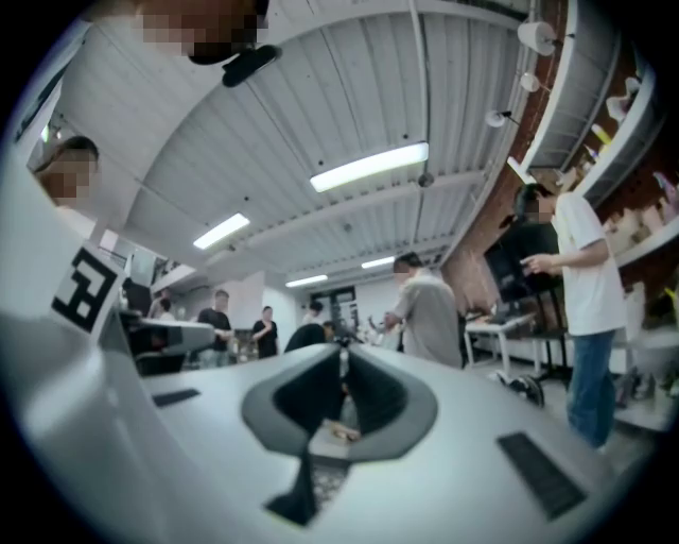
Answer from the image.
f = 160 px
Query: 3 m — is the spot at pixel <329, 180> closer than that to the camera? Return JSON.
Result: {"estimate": true}
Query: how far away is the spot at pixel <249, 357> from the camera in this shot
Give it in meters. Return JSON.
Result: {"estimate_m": 3.09}
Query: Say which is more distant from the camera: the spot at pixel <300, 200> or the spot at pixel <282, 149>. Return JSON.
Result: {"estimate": "spot at pixel <300, 200>"}
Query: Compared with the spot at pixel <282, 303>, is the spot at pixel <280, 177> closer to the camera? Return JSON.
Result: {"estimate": true}
